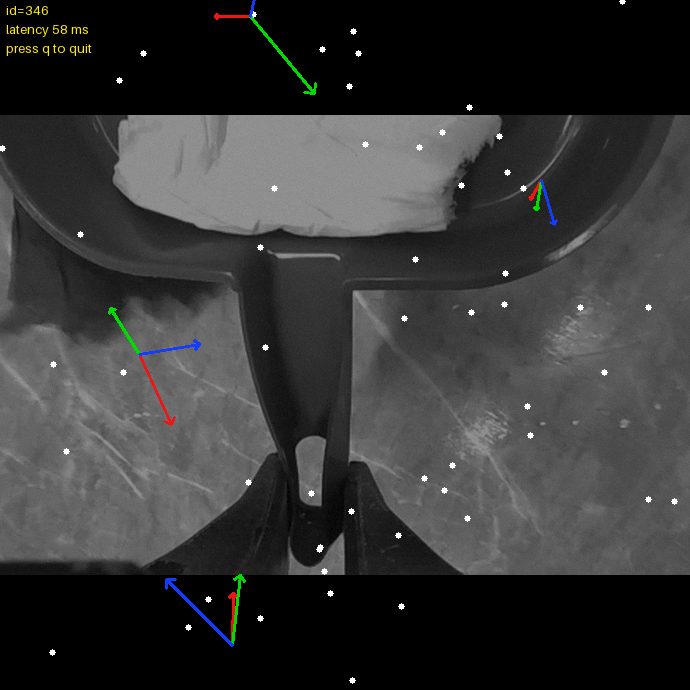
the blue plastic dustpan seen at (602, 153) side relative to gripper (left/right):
right
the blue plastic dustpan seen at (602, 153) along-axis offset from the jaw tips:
0.4 inches
